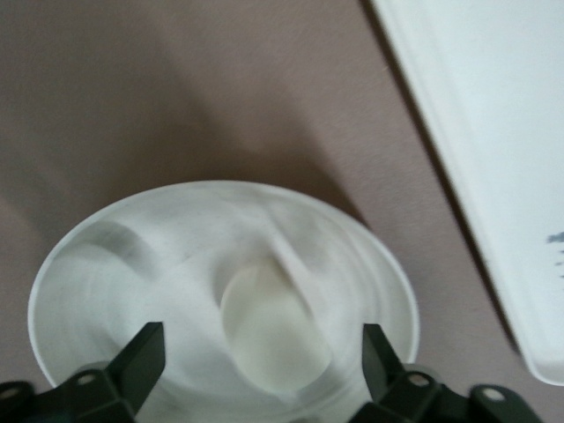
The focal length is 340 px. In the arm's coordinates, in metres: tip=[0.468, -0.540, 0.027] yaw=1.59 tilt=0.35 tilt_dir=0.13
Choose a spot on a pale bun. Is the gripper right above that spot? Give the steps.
Pale bun: at (269, 327)
Where the gripper would land: (263, 336)
Gap right in the image ≈ 0.003 m
Gap up in the image ≈ 0.001 m
Image right, in the arm's axes = (cos(yaw), sin(yaw)) = (cos(1.59), sin(1.59)) = (-0.019, 1.000)
Image up, in the arm's axes = (-sin(yaw), cos(yaw)) = (-1.000, -0.019)
Move = gap right × image right + gap up × image up = 0.003 × (-0.019, 1.000) + 0.001 × (-1.000, -0.019) = (-0.001, 0.003) m
Goal = tip + move = (0.468, -0.540) + (-0.001, 0.003) = (0.467, -0.537) m
Distance to move = √((-0.001)² + 0.003²) = 0.003 m
Lined up (within 0.02 m)? 0.003 < 0.02, so yes
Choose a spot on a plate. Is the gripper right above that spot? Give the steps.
Plate: at (107, 265)
Where the gripper would land: (263, 336)
Gap right in the image ≈ -0.077 m
Gap up in the image ≈ 0.031 m
Image right, in the arm's axes = (cos(yaw), sin(yaw)) = (cos(1.59), sin(1.59)) = (-0.019, 1.000)
Image up, in the arm's axes = (-sin(yaw), cos(yaw)) = (-1.000, -0.019)
Move = gap right × image right + gap up × image up = -0.077 × (-0.019, 1.000) + 0.031 × (-1.000, -0.019) = (-0.030, -0.078) m
Goal = tip + move = (0.468, -0.540) + (-0.030, -0.078) = (0.438, -0.618) m
Distance to move = √((-0.030)² + (-0.078)²) = 0.084 m
Lined up (within 0.02 m)? 0.084 ≥ 0.02, so no
